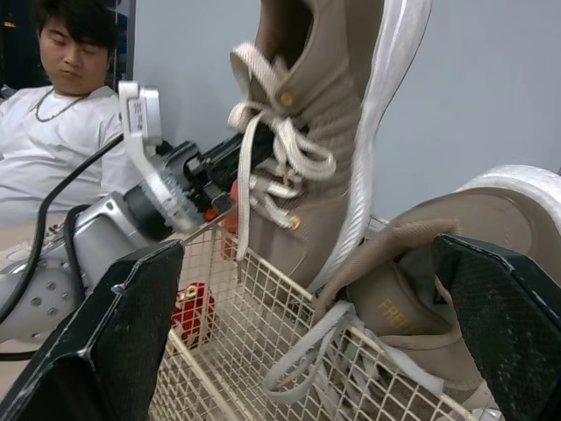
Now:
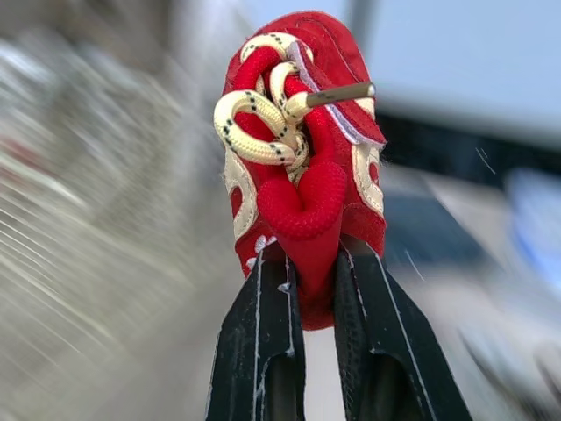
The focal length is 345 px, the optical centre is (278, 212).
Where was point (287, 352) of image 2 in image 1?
on the gripper
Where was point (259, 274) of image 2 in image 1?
on the gripper
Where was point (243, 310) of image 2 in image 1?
on the gripper
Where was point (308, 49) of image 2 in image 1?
moved
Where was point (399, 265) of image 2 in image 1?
out of view
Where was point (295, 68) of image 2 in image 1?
moved
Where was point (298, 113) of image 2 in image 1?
moved
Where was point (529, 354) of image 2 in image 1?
out of view
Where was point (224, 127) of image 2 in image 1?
moved
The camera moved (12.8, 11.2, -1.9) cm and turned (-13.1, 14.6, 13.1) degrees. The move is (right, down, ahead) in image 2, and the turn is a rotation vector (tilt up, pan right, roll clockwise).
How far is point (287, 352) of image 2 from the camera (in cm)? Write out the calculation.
Same point in image 1: it moves with the camera, so can't triangulate
Estimated depth ≈ 5.9 cm
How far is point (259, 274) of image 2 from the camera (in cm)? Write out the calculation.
Same point in image 1: it moves with the camera, so can't triangulate
Estimated depth ≈ 7.1 cm
